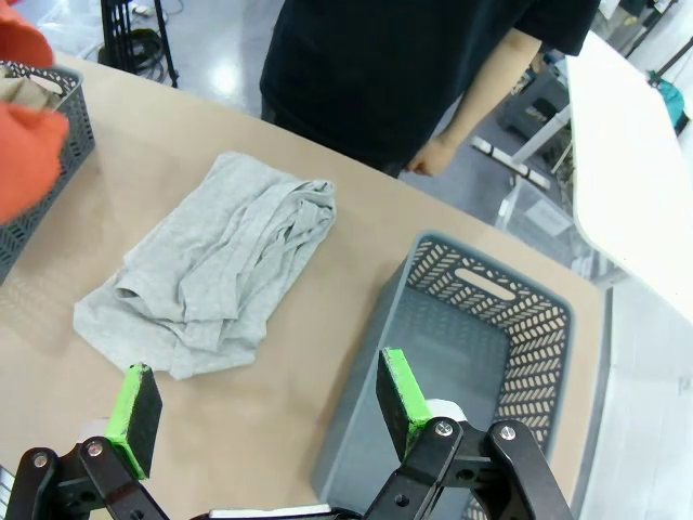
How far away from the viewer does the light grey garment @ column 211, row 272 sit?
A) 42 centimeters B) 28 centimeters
A) 42 centimeters

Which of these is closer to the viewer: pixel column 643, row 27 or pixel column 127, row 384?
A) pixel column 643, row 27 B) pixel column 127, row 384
B) pixel column 127, row 384

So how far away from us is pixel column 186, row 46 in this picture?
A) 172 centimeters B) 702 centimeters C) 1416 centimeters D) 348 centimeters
A) 172 centimeters

